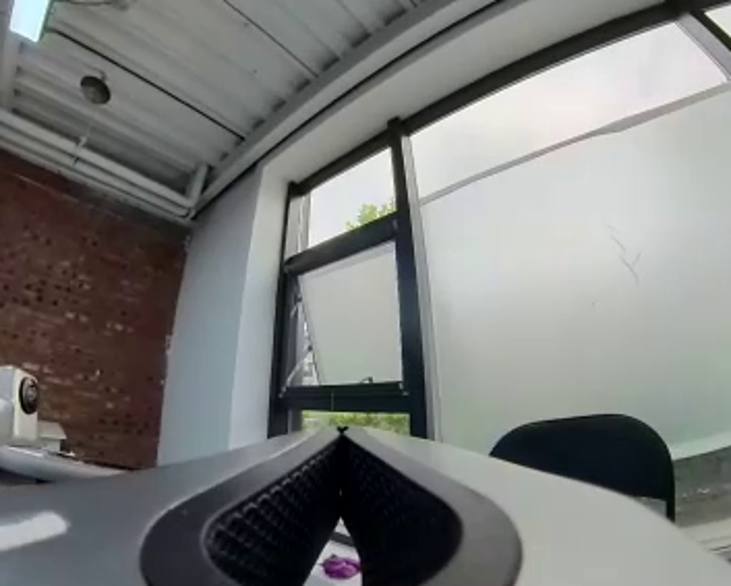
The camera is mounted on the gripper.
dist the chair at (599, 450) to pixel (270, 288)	1.67 m.
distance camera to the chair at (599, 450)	0.54 m.
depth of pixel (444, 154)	1.46 m.
